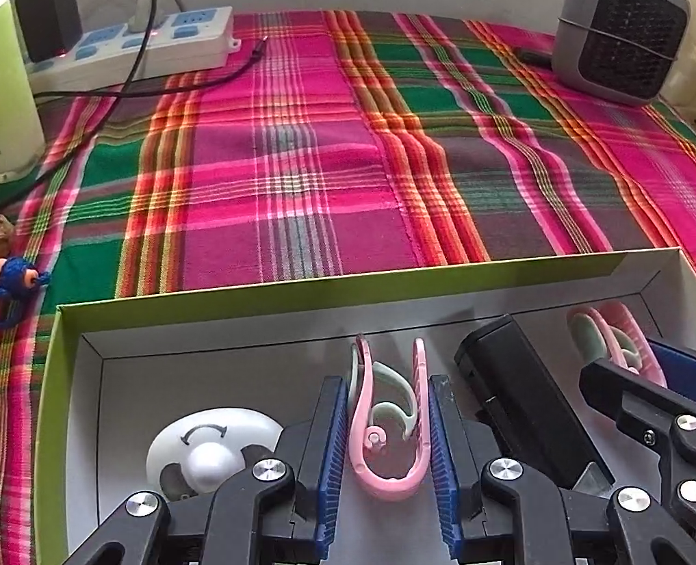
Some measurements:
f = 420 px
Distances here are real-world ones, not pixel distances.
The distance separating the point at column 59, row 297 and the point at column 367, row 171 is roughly 15 centimeters.
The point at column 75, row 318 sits 11 centimeters from the camera.
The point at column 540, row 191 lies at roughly 21 centimeters from the camera.
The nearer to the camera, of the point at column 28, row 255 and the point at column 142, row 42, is the point at column 28, row 255.
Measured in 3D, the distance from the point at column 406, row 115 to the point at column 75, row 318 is 21 centimeters.
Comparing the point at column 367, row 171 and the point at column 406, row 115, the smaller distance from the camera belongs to the point at column 367, row 171.
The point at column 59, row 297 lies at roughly 15 centimeters from the camera.
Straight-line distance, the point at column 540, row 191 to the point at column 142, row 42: 27 centimeters.
